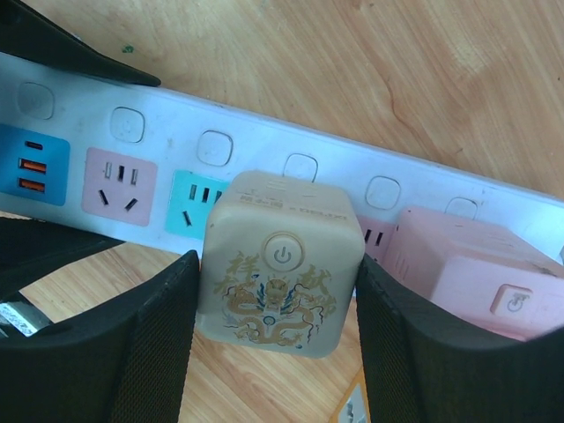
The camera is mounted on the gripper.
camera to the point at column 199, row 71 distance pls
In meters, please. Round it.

Approx. 0.20 m.

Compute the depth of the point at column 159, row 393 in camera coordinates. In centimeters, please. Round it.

Approx. 10 cm.

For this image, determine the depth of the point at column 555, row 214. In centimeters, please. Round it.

Approx. 19 cm.

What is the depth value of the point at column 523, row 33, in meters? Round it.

Approx. 0.19 m.

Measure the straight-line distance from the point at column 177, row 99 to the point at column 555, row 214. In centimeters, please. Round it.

Approx. 19 cm.

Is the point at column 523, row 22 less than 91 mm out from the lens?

No.

